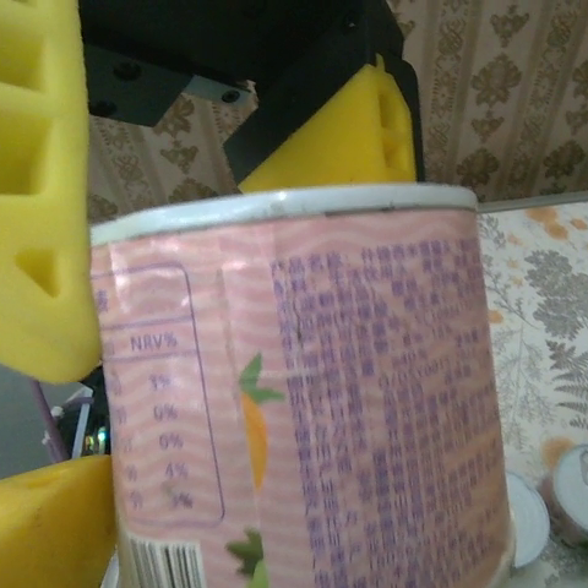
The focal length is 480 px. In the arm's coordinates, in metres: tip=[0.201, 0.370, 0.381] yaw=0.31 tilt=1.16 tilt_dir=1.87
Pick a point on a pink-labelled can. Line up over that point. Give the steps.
Pink-labelled can: pixel (295, 336)
Spot straight below the gripper: (363, 475)
Offset right in the image ≈ -0.009 m
Offset up in the image ≈ -0.001 m
Image right, in the arm's axes = (cos(yaw), sin(yaw)) = (cos(0.31), sin(0.31)) = (0.952, 0.305)
Image up, in the arm's axes = (-sin(yaw), cos(yaw)) = (-0.305, 0.952)
Move = offset right × image right + offset up × image up = -0.009 × (0.952, 0.305) + (-0.001) × (-0.305, 0.952) = (-0.008, -0.004) m
Goal = tip + move = (0.201, 0.370) + (-0.008, -0.004) = (0.193, 0.366) m
Distance to move = √((-0.008)² + (-0.004)²) = 0.009 m
Already lined up (within 0.02 m)? 0.009 < 0.02, so yes
